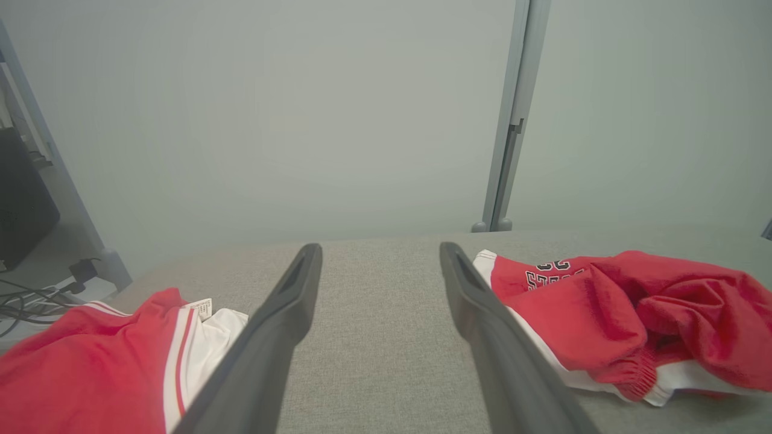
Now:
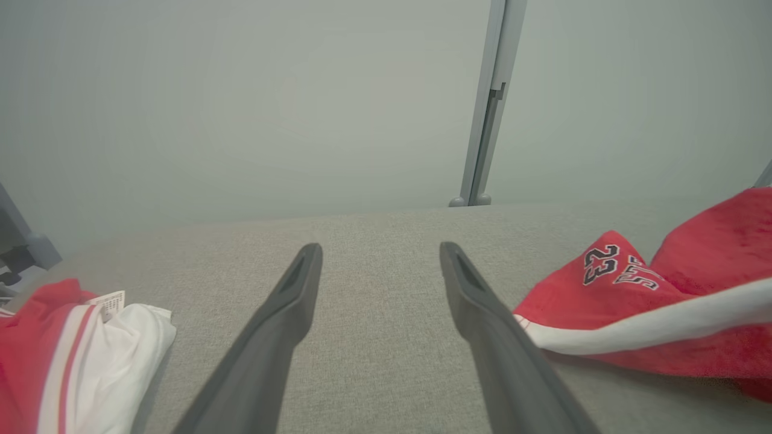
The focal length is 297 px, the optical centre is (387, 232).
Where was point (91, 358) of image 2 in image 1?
[195, 348]
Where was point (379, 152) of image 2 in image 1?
[407, 181]
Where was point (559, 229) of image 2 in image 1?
[571, 255]
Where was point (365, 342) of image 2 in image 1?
[402, 344]
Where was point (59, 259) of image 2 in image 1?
[127, 274]
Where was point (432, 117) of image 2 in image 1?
[456, 150]
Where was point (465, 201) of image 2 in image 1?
[487, 226]
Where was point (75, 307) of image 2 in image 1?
[180, 309]
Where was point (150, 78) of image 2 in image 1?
[216, 120]
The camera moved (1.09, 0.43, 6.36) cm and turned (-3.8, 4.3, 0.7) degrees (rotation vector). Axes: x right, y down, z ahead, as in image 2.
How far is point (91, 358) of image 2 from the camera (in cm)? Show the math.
Same point in image 1: (195, 348)
Lens distortion: too large to triangulate
Depth ≈ 19.3 cm
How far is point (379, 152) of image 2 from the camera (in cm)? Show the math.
Same point in image 1: (407, 181)
Lens distortion: small
With the camera's turn undone = (407, 181) rotated by (3.8, -4.3, -0.7) degrees = (384, 160)
Parallax in y = 160 - 152 = 8 px, too small to triangulate
Depth ≈ 64.7 cm
